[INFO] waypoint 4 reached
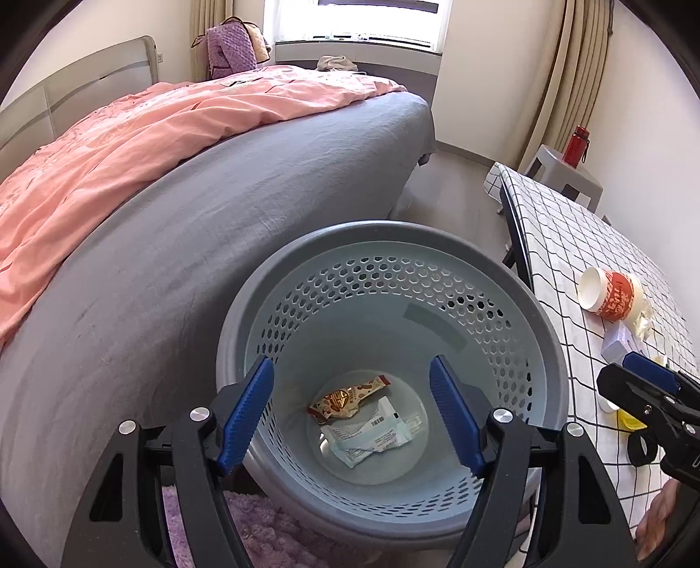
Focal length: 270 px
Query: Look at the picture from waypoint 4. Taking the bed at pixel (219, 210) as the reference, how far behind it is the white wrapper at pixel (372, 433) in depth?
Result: 4.0 in.
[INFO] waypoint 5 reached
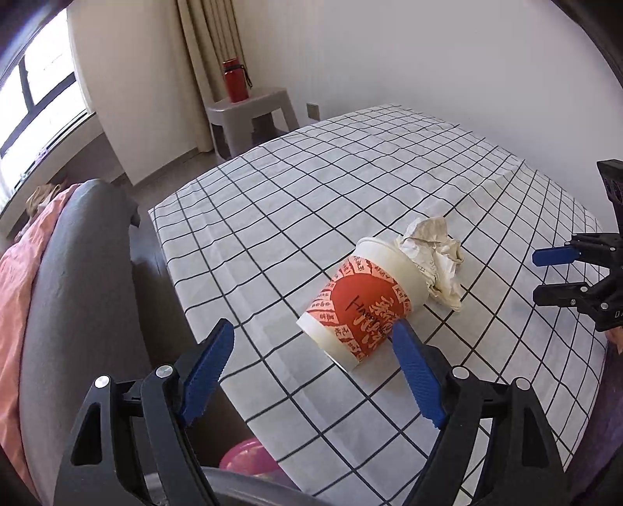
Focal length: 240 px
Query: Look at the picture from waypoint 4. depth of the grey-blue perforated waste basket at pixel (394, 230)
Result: 9.9 in.
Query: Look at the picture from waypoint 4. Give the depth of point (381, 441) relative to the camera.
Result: 12.9 in.
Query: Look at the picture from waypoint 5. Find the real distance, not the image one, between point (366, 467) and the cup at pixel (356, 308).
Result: 4.8 in.
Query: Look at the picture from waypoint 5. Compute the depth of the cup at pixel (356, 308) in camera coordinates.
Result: 5.7 in.
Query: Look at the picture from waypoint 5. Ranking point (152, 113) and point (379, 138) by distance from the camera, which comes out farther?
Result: Point (152, 113).
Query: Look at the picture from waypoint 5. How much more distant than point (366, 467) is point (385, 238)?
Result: 5.1 in.
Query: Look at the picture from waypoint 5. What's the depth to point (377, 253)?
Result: 6.2 in.
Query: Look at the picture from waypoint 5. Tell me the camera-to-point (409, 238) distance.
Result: 8.1 in.
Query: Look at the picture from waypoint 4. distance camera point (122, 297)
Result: 6.1 in.
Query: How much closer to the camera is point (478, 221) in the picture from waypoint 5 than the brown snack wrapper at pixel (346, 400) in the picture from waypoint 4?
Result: 5.0 in.
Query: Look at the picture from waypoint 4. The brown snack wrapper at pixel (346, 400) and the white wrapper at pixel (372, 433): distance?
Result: 2.7 in.
